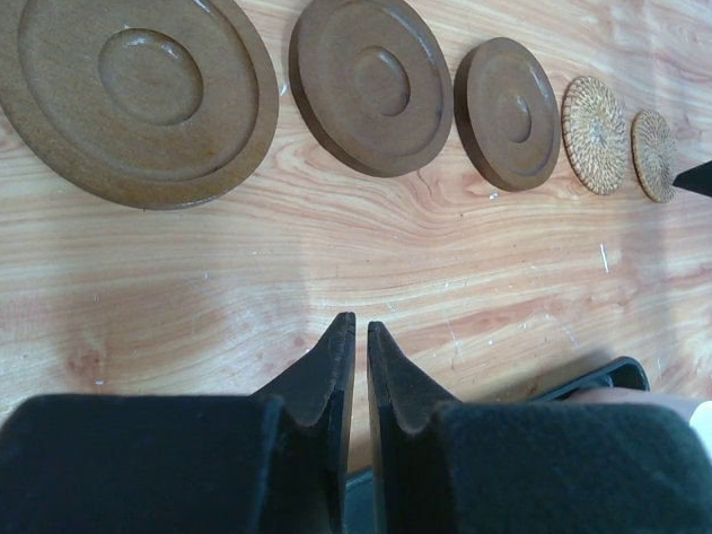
- Report the depth value at the spot at pixel (x=218, y=429). Give it in millimeters. Leave out the unit.
= 33
- Quick check: how far is the spot at pixel (x=453, y=335) from the spot at pixel (x=287, y=321)? Give it in millimeters. Leave out the unit.
= 116
- In this image, which is closer: the spot at pixel (x=677, y=60) or the spot at pixel (x=222, y=162)?
= spot at pixel (x=222, y=162)
- Let me know the depth of the spot at pixel (x=47, y=355). Give it in millimeters. Leave out the unit.
= 164
- Tell me the distance between the camera and the spot at pixel (x=281, y=317). Give it in millimeters. Leave out the unit.
= 217
- How far do you reckon the spot at pixel (x=47, y=355) is from the spot at pixel (x=218, y=429)? Give it in millimeters. Leave out the unit.
= 169
